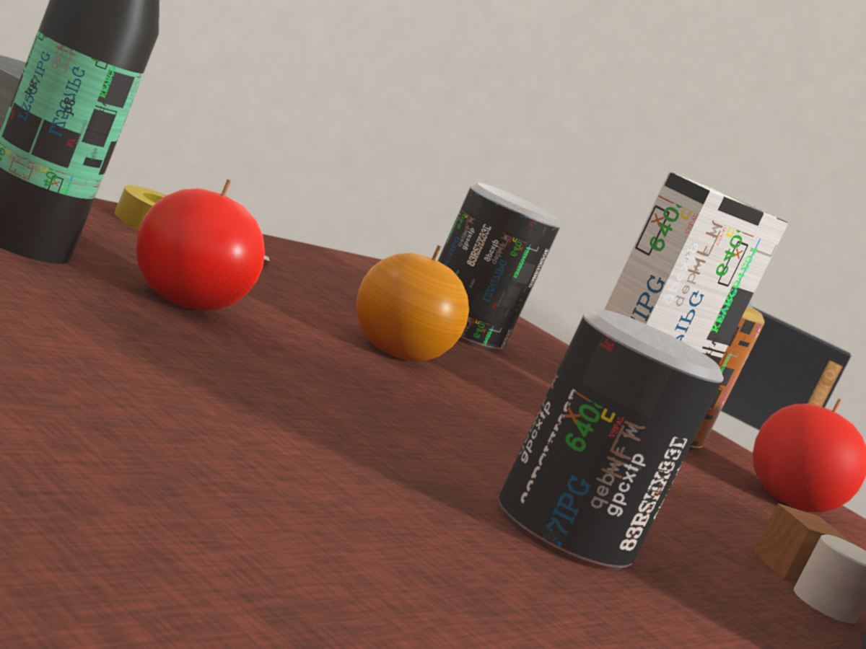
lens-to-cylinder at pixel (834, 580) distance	769 millimetres
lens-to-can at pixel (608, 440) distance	662 millimetres
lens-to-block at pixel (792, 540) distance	811 millimetres
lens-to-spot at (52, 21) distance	755 millimetres
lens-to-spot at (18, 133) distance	764 millimetres
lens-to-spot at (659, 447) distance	666 millimetres
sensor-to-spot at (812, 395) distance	2859 millimetres
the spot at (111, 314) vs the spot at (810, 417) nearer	the spot at (111, 314)
